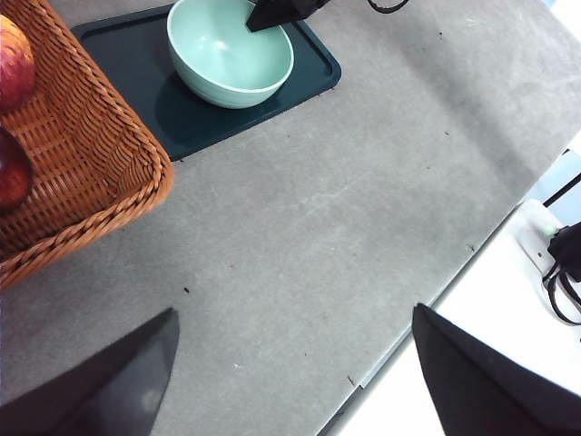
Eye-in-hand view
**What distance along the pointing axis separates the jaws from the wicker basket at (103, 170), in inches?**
about 8.8 inches

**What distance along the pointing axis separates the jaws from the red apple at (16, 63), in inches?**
about 8.1 inches

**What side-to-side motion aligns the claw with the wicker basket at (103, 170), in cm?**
left by 15.8 centimeters

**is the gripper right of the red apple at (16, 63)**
yes

